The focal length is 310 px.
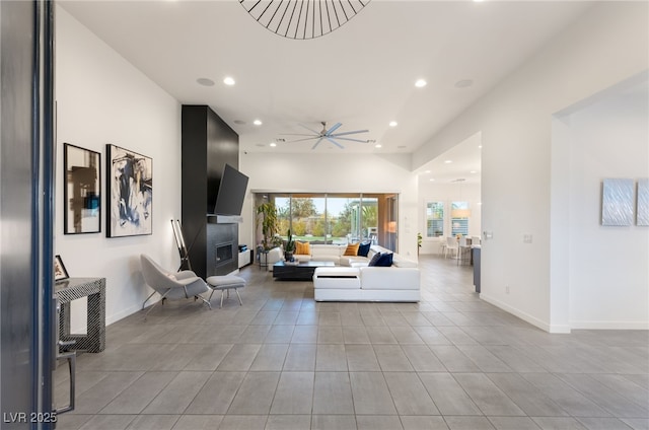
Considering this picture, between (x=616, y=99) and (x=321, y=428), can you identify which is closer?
(x=321, y=428)

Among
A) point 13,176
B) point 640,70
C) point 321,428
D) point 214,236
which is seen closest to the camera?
point 13,176

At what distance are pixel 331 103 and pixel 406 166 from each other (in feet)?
16.1

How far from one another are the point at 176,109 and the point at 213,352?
4.49 m

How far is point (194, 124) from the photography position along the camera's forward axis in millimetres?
5910

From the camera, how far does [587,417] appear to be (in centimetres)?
222

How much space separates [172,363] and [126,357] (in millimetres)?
535

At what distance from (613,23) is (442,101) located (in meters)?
2.74

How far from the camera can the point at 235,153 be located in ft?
25.3

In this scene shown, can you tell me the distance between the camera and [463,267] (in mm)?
9367

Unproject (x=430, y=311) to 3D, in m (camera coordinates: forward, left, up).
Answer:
(4.71, -1.62, -1.48)

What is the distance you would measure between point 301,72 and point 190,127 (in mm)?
2664

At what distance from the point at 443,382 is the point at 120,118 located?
4.94m

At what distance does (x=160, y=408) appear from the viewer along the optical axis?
229cm

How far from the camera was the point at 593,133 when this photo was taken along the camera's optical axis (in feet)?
12.9

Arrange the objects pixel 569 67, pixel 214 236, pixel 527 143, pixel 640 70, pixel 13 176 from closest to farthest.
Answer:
pixel 13 176 → pixel 640 70 → pixel 569 67 → pixel 527 143 → pixel 214 236

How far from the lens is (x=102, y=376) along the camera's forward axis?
272 cm

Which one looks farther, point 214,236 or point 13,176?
point 214,236

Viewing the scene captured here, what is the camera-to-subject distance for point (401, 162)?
9.97 metres

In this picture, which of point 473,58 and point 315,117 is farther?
point 315,117

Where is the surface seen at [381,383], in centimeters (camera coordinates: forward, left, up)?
(263, -49, -144)

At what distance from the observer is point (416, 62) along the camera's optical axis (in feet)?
13.8

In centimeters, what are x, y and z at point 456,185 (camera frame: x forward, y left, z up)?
(1313, -563, 127)
